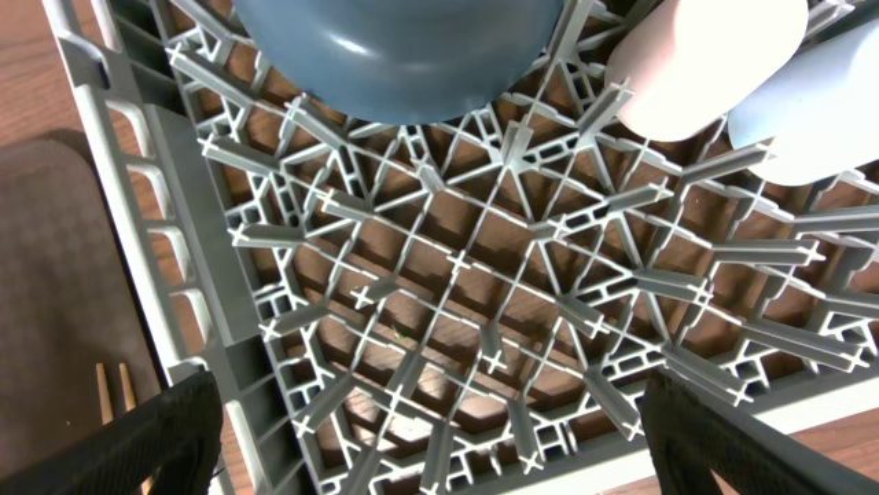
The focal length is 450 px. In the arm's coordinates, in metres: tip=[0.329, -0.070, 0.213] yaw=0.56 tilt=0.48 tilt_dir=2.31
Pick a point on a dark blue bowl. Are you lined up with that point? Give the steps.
Dark blue bowl: pixel (404, 61)
Spot straight below the gripper: (465, 307)
Gap right in the image ≈ -0.028 m
Gap up in the image ≈ 0.133 m
Image right, in the arm's axes = (cos(yaw), sin(yaw)) = (cos(0.56), sin(0.56)) = (0.847, 0.531)
Image up, in the arm's axes = (-sin(yaw), cos(yaw)) = (-0.531, 0.847)
Move = gap right * image right + gap up * image up = -0.028 * (0.847, 0.531) + 0.133 * (-0.531, 0.847) = (-0.094, 0.098) m
Target = tip + move = (0.329, -0.070) + (-0.094, 0.098) = (0.235, 0.028) m
Length of the move = sqrt((-0.094)^2 + 0.098^2) = 0.136 m
Lined up (within 0.02 m)? 0.136 >= 0.02, so no
